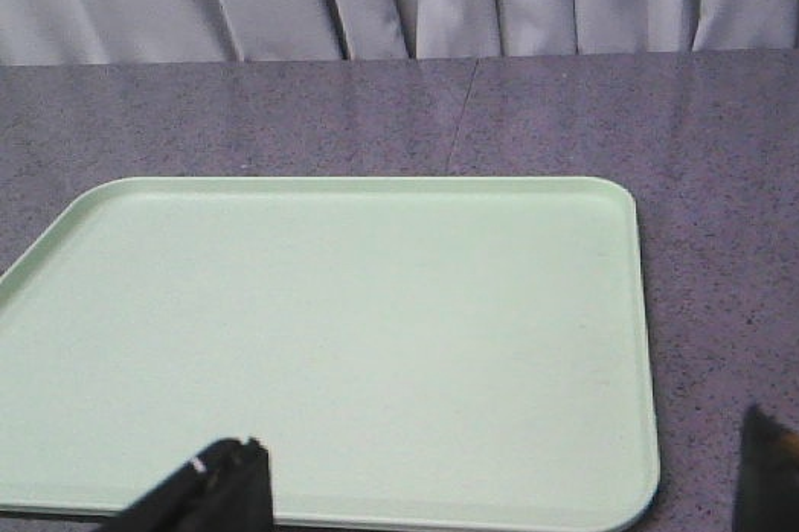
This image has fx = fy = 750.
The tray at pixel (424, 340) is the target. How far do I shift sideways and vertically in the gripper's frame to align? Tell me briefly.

It's 3.6 cm left and 9.7 cm down.

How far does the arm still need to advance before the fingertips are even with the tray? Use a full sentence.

Along the tool axis, the tray sits beyond the tool tip by 26.1 cm.

